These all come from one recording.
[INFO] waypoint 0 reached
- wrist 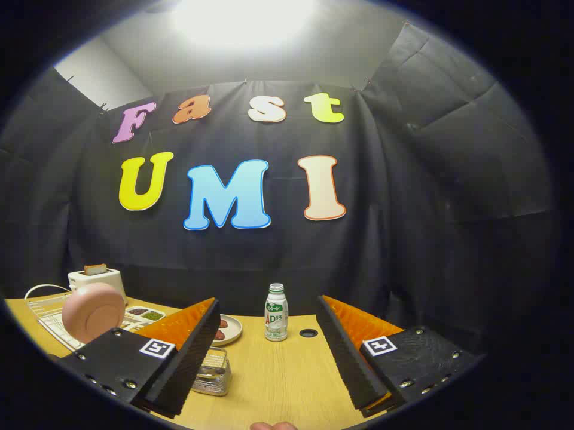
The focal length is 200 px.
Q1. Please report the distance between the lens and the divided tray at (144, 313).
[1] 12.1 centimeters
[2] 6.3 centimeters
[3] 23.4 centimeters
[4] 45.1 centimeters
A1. [4]

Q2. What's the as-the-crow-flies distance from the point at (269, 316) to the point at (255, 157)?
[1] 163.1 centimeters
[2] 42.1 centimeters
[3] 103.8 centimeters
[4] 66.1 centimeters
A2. [4]

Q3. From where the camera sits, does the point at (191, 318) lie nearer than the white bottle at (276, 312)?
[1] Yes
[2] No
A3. [1]

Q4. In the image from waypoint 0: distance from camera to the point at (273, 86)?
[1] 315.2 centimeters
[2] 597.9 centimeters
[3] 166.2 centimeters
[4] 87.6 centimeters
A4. [4]

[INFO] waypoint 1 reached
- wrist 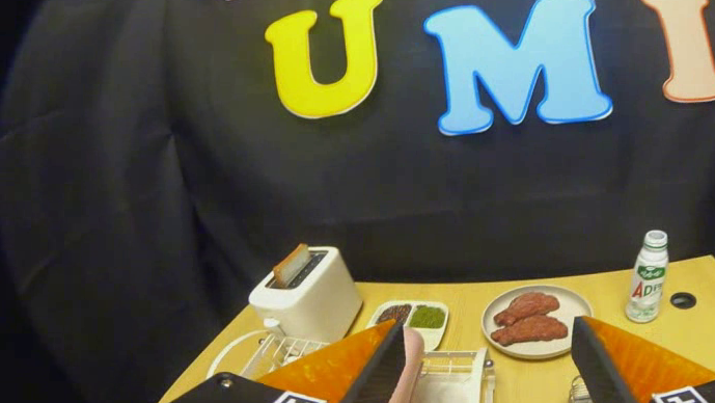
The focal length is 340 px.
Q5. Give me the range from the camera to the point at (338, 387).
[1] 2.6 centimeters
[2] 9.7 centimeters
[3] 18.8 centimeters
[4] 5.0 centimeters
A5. [2]

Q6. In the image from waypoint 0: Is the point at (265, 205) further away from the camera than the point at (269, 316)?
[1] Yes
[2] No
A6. [1]

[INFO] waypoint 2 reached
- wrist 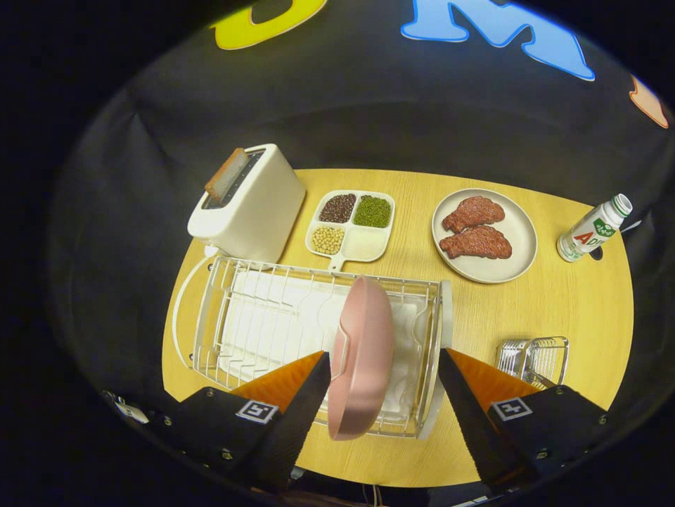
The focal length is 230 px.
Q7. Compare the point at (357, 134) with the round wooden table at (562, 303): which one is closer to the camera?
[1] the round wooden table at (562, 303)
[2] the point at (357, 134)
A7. [1]

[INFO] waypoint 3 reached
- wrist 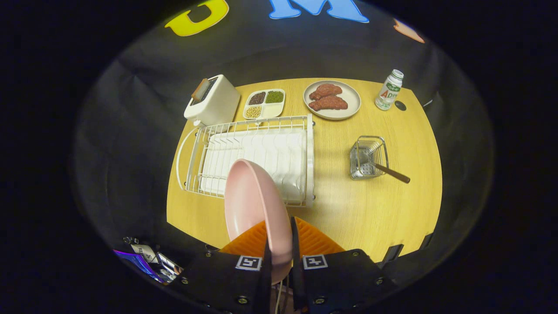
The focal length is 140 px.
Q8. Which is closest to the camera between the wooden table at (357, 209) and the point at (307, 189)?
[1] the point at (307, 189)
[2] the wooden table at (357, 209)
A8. [1]

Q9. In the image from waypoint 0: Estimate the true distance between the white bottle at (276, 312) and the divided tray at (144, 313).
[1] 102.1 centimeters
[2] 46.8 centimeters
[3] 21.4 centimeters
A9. [2]

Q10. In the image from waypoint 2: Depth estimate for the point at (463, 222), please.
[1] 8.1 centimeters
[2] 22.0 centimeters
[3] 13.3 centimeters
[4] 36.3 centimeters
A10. [4]

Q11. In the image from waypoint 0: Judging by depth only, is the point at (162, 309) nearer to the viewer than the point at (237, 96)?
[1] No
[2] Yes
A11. [2]

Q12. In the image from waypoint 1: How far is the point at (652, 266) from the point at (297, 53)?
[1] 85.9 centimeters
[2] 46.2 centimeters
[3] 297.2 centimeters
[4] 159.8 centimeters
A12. [1]

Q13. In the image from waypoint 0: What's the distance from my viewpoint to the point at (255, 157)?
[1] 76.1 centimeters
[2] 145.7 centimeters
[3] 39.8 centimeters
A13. [1]

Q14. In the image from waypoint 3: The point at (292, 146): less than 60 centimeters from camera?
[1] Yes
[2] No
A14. [1]

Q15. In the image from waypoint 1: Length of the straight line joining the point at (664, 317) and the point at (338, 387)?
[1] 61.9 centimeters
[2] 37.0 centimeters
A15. [1]

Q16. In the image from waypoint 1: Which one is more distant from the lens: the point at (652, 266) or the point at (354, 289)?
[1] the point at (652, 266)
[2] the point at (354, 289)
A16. [2]

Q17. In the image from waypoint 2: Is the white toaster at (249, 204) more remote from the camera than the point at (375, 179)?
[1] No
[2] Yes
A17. [1]

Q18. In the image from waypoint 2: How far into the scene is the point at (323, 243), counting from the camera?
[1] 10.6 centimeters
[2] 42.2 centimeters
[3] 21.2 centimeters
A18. [2]

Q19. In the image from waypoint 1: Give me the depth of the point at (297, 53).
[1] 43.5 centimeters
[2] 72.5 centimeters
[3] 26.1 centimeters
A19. [2]

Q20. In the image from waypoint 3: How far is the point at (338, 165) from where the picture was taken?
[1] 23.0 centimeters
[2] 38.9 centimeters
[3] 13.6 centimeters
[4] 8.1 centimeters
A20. [2]

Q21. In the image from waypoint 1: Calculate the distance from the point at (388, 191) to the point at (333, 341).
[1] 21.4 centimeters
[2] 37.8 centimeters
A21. [2]

